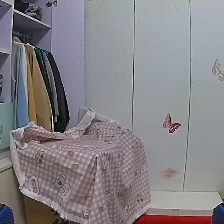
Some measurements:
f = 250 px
Q1. From the camera, how far is pixel (211, 195) (feet)? Number only.
A1. 5.3

Q2. How distant is pixel (125, 30) from pixel (178, 100) (feet)? Number only.
A2. 2.1

Q3. Please compute the straight-line distance between pixel (187, 191) and pixel (43, 221). In feet, please. Number only.
A3. 3.5

Q4. Measure pixel (211, 195) to pixel (192, 176), straight line. In feet, please. Number only.
A4. 0.7

Q5. At what distance from the camera does pixel (43, 221) appear (feet)? Number only.
A5. 3.8

